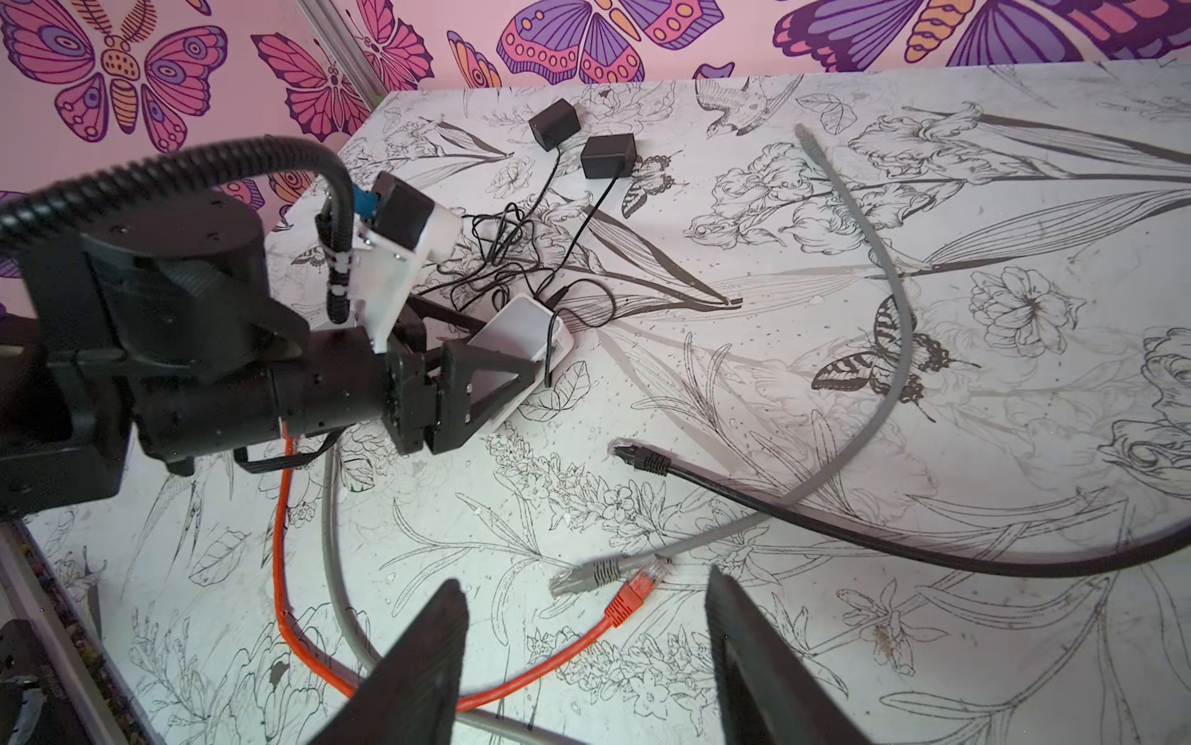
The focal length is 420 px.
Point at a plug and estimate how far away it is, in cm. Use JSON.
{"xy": [610, 151], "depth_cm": 41.7}
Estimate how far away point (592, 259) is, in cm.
39.1
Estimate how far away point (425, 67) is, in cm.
66.0
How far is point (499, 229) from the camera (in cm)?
44.4
